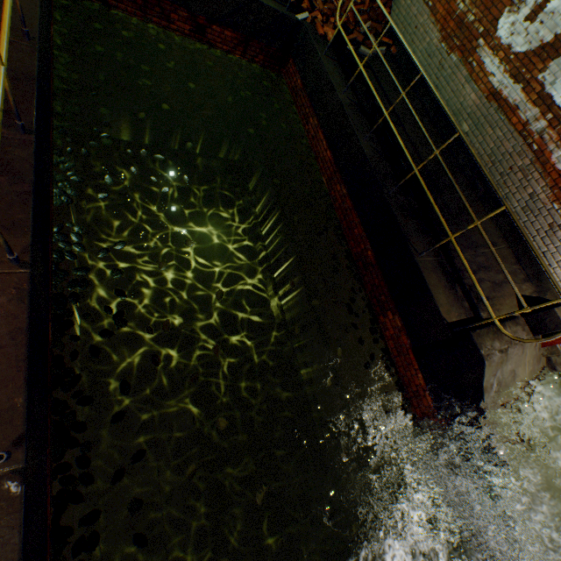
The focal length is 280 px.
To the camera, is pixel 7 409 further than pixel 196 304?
No

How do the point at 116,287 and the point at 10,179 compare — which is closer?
the point at 10,179

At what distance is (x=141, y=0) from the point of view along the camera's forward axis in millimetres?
5383

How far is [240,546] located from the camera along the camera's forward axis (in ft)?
19.7

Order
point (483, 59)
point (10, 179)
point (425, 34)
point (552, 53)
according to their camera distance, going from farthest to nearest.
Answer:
1. point (425, 34)
2. point (483, 59)
3. point (552, 53)
4. point (10, 179)

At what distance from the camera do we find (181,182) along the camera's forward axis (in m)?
8.84

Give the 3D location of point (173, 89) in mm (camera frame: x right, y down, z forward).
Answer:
(-2692, -4779, 7031)

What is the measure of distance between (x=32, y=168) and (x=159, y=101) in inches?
244

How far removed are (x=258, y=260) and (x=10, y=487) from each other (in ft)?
24.0

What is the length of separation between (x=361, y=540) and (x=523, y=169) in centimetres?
797

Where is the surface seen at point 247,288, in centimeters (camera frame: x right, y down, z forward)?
(-97, 25, 830)

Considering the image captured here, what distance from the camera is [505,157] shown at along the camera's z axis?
17.3 feet

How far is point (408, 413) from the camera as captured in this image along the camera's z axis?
4645 millimetres

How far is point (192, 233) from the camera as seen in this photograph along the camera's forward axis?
862 centimetres

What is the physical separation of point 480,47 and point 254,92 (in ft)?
16.9

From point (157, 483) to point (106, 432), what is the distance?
1.46 meters

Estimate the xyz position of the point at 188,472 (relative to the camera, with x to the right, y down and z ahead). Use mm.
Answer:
(-962, 2020, 2945)

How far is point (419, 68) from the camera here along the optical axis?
4.34m

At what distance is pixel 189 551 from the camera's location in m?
5.54

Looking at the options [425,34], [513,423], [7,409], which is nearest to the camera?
[7,409]

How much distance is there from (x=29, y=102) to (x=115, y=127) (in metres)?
5.97

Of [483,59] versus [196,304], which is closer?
[483,59]

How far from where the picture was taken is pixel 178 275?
310 inches
